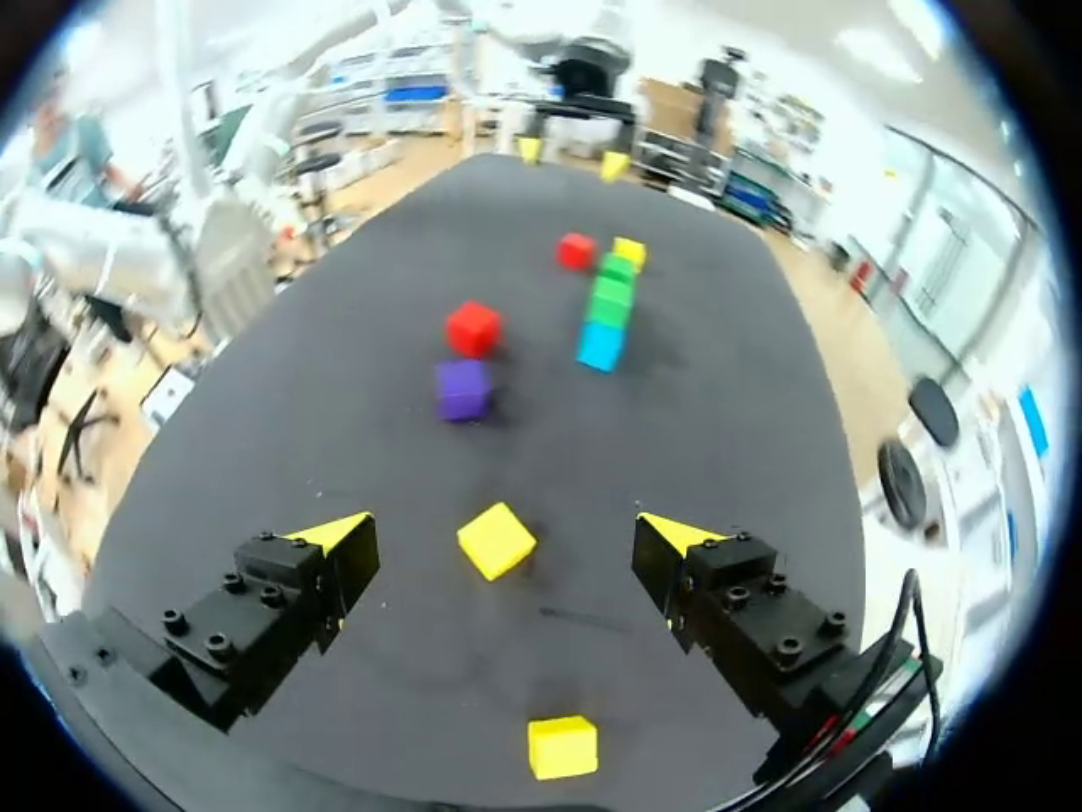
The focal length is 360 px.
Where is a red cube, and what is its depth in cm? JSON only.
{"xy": [475, 322], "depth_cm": 27.6}
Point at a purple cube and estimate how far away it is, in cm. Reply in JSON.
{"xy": [464, 389], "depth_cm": 23.5}
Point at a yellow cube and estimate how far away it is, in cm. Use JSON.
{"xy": [494, 540], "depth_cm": 17.6}
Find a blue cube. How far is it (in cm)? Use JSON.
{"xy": [602, 342], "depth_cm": 28.8}
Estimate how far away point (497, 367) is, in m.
0.289
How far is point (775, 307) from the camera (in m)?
0.420
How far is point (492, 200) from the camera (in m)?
0.502
